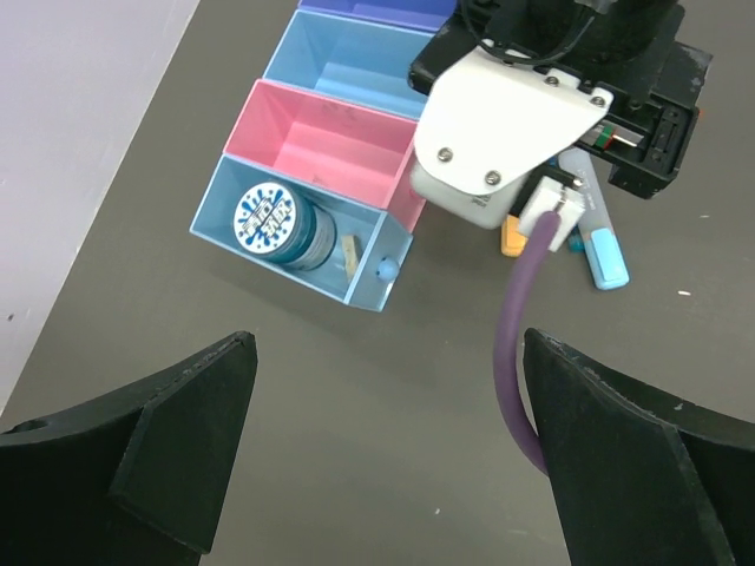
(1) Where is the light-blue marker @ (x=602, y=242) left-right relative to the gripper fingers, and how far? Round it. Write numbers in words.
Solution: Right sixteen centimetres.
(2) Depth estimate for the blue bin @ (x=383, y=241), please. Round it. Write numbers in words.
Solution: Thirty-five centimetres.
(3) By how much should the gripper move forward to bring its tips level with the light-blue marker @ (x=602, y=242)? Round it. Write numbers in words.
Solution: Seventeen centimetres.
